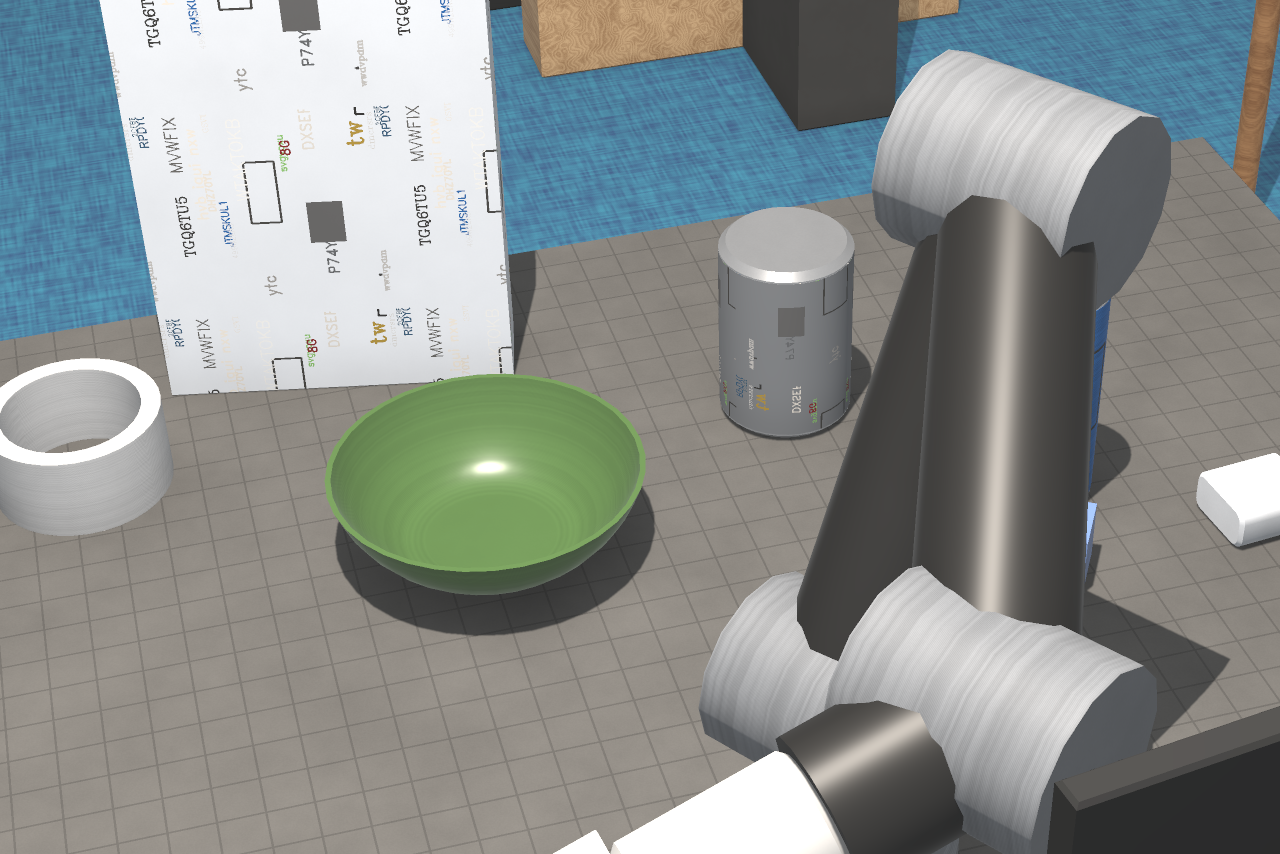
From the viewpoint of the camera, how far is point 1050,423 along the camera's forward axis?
2.855 feet

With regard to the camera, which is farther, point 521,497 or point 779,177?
point 779,177

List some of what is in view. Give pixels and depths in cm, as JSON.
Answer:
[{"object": "can", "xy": [785, 321], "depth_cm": 127.5}]

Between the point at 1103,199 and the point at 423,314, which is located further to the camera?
the point at 423,314

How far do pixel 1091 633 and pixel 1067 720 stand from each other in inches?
15.89

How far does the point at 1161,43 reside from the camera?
3100 millimetres

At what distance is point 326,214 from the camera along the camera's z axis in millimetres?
1307

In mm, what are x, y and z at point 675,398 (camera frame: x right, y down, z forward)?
(20, -16, 1360)

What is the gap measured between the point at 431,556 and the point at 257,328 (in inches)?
7.63

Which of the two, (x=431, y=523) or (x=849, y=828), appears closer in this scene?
(x=849, y=828)

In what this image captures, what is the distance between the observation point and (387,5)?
1.23m

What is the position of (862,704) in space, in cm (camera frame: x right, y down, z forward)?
(7.8, 9.7, 83.1)

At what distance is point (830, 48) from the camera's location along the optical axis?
9.463 feet

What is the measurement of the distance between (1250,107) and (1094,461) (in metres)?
1.42

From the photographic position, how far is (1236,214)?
1498mm

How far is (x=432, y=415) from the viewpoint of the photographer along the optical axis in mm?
1294

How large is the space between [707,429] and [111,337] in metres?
0.37

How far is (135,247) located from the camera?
277.8 centimetres
